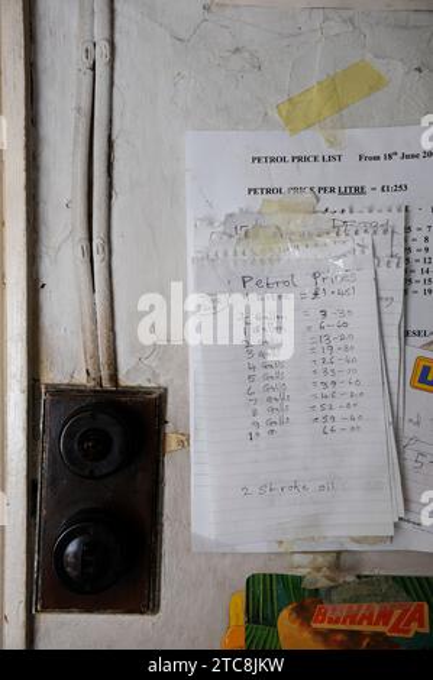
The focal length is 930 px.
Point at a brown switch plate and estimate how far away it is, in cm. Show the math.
Pixel: (102, 499)
Opposite edges: (96, 612), (104, 389)
Size in the image = sqrt((104 - 96)**2 + (612 - 389)**2) = 223 px
True size ~ 15.8 cm
Distance from the camera = focal length * true size / size in the image = 930 * 15.8 / 223 = 65.9 cm
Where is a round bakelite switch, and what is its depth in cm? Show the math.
Pixel: (90, 554)
Opposite edges: (77, 592), (103, 517)
Size in the image = sqrt((103 - 77)**2 + (592 - 517)**2) = 79 px
True size ~ 5.5 cm
Distance from the camera = focal length * true size / size in the image = 930 * 5.5 / 79 = 64.7 cm
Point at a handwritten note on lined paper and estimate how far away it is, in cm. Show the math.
Pixel: (293, 411)
Opposite edges: (278, 538), (310, 261)
Size in the image = sqrt((310 - 278)**2 + (538 - 261)**2) = 279 px
True size ~ 19.9 cm
Distance from the camera = focal length * true size / size in the image = 930 * 19.9 / 279 = 66.3 cm
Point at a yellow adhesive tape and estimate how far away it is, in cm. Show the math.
Pixel: (330, 96)
Opposite edges: (283, 120), (378, 71)
Size in the image = sqrt((378 - 283)**2 + (120 - 71)**2) = 107 px
True size ~ 7.6 cm
Distance from the camera = focal length * true size / size in the image = 930 * 7.6 / 107 = 66.1 cm
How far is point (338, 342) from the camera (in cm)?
65.7
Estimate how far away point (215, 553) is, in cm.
66.3
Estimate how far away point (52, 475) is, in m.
0.656
